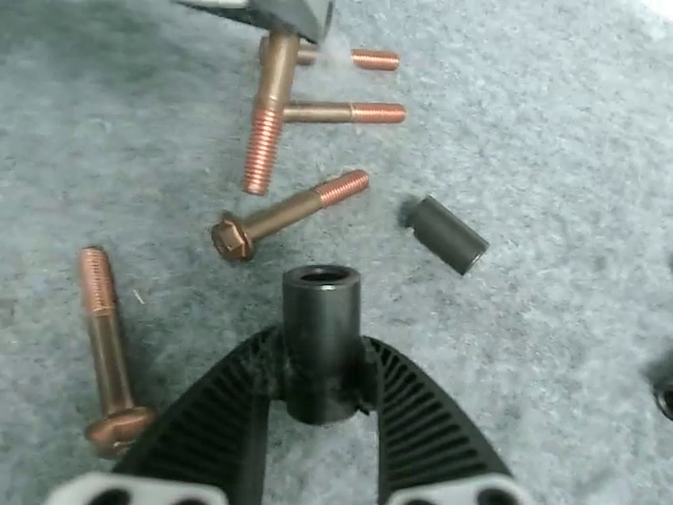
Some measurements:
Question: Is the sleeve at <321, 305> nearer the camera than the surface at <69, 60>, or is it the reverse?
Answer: sleeve at <321, 305>

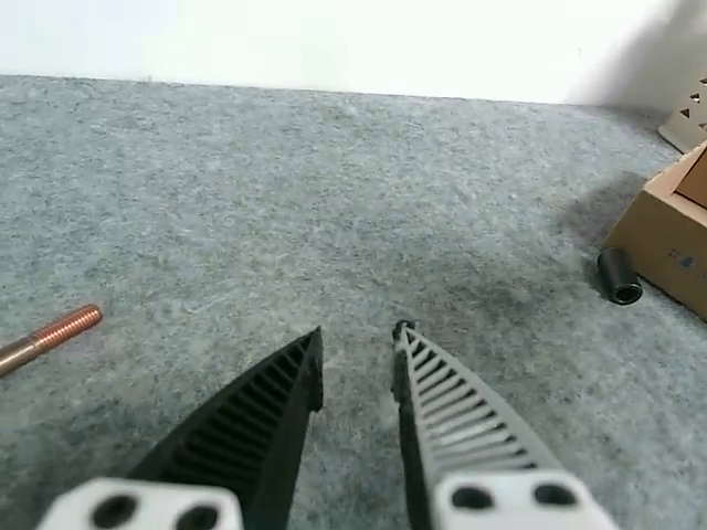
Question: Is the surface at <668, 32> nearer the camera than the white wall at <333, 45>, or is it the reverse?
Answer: white wall at <333, 45>

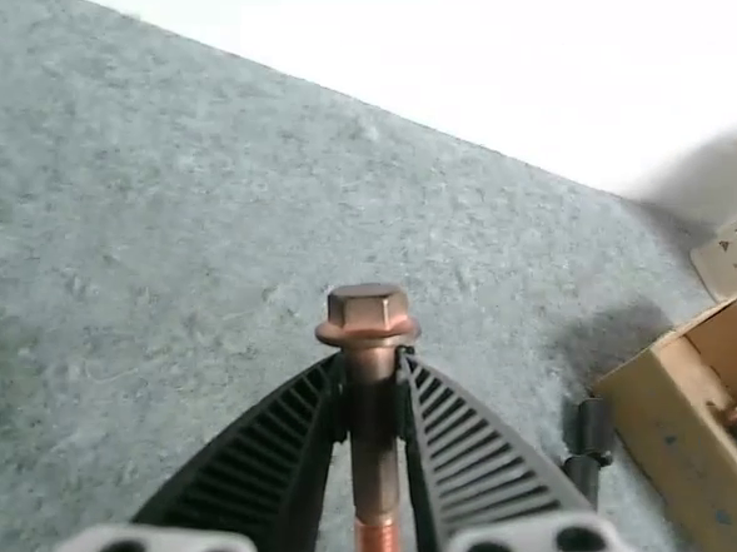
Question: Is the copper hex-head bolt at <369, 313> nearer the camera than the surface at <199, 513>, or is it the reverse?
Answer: surface at <199, 513>

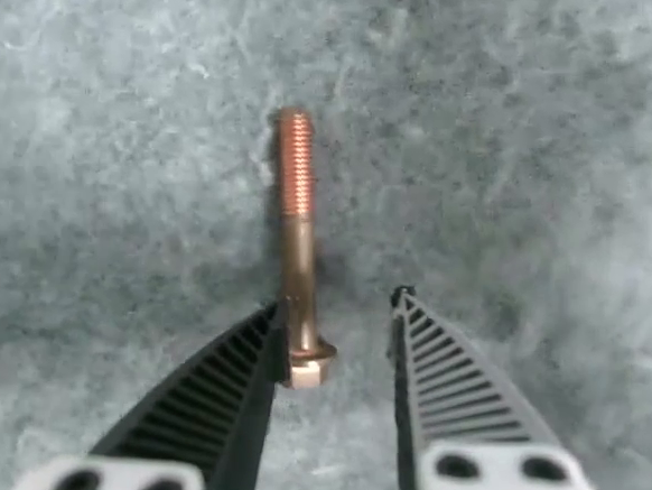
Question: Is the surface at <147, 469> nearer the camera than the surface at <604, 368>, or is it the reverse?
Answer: surface at <147, 469>

